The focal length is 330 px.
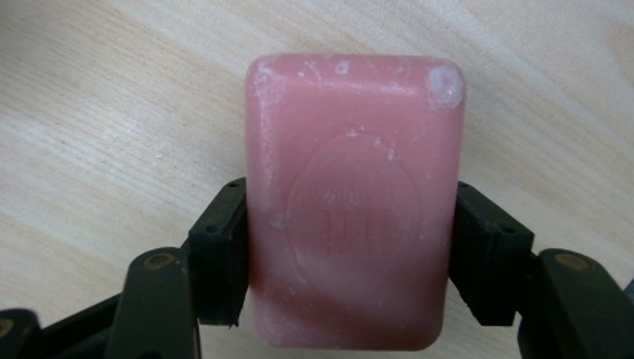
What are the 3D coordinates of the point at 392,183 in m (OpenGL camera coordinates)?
(0.017, -0.001, -0.071)

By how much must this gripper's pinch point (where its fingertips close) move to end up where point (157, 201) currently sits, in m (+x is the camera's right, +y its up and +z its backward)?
(-0.065, -0.001, -0.001)

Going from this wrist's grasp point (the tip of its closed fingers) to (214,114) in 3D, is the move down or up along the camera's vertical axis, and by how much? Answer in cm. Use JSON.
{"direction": "up", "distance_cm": 2.8}

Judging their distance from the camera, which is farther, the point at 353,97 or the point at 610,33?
the point at 610,33

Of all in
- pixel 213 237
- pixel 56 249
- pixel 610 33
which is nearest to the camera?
pixel 213 237

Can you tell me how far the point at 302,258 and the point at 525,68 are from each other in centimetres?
9.0

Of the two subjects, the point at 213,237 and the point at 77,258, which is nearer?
the point at 213,237

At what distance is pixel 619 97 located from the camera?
10.2 cm

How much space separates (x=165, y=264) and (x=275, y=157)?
0.03 metres

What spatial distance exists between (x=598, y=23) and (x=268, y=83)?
0.10 metres

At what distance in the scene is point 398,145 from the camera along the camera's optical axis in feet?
0.23

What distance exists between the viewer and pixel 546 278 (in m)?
0.06

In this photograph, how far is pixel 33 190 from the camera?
0.374ft

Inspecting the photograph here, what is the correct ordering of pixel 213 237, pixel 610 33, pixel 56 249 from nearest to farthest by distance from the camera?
pixel 213 237
pixel 610 33
pixel 56 249

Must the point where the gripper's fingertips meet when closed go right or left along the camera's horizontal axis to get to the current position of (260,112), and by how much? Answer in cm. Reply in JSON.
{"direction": "left", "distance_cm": 2.1}

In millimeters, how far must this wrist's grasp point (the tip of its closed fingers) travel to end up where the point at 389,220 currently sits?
40

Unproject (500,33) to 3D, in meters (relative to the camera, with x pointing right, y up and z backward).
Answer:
(0.056, 0.045, -0.099)

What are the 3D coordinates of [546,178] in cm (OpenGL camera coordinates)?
(7.8, 0.0, -10.9)

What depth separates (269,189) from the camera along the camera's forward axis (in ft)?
0.24

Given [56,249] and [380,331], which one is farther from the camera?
[56,249]

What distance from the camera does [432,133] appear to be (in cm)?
6.9

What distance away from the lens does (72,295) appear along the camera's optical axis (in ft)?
0.40

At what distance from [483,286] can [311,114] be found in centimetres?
5.3

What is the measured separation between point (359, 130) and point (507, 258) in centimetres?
4.1

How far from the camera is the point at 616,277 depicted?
116 millimetres

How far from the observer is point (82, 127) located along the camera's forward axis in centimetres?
10.9
